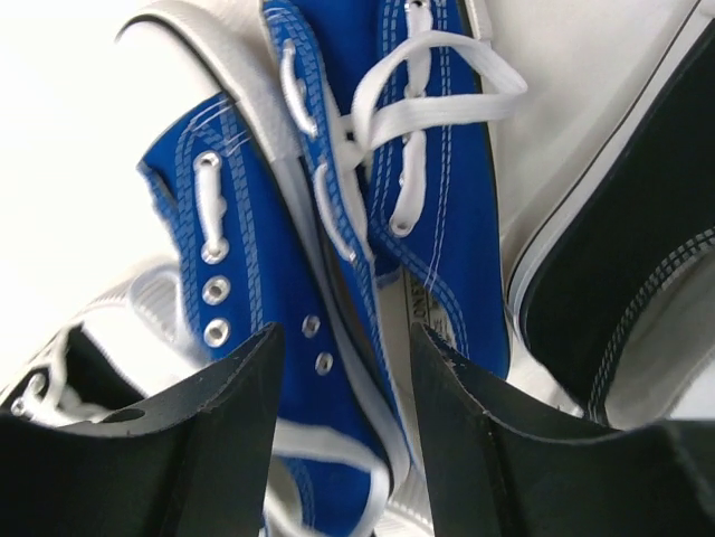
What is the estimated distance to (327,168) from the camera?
156 millimetres

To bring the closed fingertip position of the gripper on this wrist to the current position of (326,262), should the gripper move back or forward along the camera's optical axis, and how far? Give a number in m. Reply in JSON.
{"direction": "forward", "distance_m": 0.041}

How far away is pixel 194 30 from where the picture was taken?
174 mm

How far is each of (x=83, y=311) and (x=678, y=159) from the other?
0.29 metres

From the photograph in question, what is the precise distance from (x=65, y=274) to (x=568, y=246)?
11.46 inches

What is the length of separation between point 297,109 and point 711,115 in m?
0.14

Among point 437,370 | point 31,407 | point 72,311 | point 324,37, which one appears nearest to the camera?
point 437,370

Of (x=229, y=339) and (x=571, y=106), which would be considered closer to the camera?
(x=229, y=339)

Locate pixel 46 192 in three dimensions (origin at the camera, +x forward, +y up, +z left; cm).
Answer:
(26.2, 4.8, 18.9)

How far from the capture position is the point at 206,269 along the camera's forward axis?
17.2 centimetres

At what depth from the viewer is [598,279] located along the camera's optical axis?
6.47 inches

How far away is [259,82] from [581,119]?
0.465ft

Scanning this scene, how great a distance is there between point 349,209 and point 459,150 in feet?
0.17

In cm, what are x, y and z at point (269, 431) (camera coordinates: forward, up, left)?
(11.8, -4.3, 2.4)

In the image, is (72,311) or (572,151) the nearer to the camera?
(572,151)

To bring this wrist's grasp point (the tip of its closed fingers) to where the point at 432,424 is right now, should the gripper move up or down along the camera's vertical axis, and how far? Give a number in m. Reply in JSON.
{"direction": "down", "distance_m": 0.017}

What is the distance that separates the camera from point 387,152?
158 mm

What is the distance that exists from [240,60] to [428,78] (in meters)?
0.08

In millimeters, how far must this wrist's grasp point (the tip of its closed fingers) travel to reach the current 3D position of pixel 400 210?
48

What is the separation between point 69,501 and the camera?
0.04 metres

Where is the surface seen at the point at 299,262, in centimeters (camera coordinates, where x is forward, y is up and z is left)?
(18.1, 0.4, 2.4)

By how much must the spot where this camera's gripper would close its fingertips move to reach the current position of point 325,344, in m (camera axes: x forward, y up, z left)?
(0.036, -0.010, 0.010)

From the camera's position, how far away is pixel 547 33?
188 millimetres

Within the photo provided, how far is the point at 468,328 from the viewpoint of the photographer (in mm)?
181

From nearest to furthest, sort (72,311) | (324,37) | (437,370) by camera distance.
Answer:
(437,370), (324,37), (72,311)

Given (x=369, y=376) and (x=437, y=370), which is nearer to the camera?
(x=437, y=370)

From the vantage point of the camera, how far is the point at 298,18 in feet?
0.54
